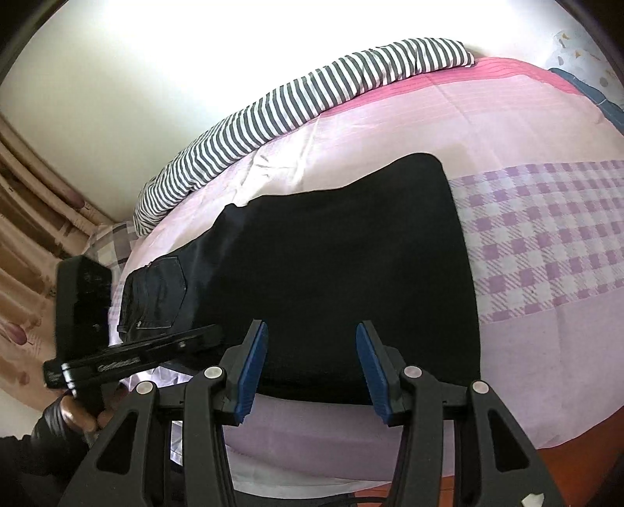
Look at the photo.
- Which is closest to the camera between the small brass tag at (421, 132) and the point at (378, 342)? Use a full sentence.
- There isn't a small brass tag in this view.
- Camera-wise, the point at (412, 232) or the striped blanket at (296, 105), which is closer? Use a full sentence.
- The nearer to the camera, of the point at (412, 232) and the striped blanket at (296, 105), is the point at (412, 232).
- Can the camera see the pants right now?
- Yes
